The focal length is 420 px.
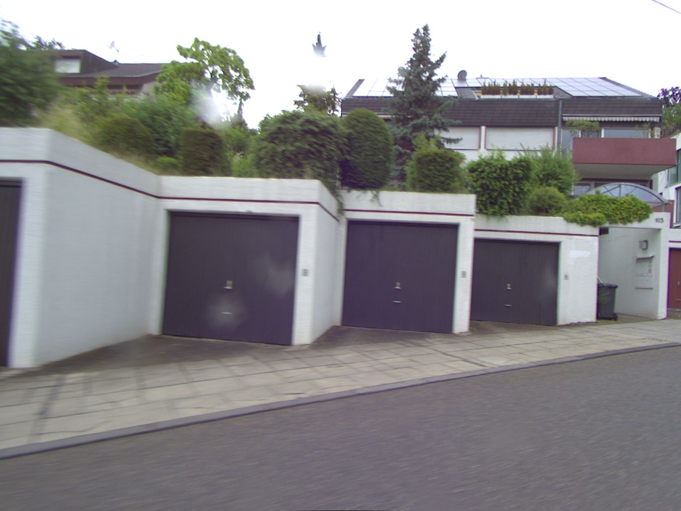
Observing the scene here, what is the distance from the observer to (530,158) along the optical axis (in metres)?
10.9

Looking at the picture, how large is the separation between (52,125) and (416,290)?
679 centimetres

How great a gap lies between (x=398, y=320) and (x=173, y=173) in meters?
5.28

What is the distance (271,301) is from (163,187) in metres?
2.74

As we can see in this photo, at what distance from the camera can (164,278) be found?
749cm

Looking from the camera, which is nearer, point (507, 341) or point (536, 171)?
point (507, 341)

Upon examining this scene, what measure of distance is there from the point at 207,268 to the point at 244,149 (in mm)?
3020

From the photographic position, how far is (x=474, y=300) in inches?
444

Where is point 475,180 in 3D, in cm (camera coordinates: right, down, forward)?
(367, -196, 1135)

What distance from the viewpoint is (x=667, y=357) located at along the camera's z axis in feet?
21.3

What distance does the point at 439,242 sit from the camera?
9031 millimetres

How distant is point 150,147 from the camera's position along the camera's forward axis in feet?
34.5

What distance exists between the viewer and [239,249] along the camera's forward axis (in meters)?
7.32

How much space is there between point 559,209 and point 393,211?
5657 millimetres

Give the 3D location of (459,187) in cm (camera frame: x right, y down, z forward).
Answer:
(284, -156, 994)

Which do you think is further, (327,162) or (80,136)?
(327,162)

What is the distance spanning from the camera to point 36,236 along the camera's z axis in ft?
17.0

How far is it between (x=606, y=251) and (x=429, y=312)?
963 cm

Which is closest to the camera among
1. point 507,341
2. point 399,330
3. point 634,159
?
point 507,341

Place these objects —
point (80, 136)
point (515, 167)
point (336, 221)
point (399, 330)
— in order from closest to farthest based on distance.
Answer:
point (80, 136)
point (399, 330)
point (336, 221)
point (515, 167)

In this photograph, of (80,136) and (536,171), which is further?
(536,171)

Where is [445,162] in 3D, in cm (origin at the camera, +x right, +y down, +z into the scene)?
(228, -192, 905)

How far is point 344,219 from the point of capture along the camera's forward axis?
924 cm
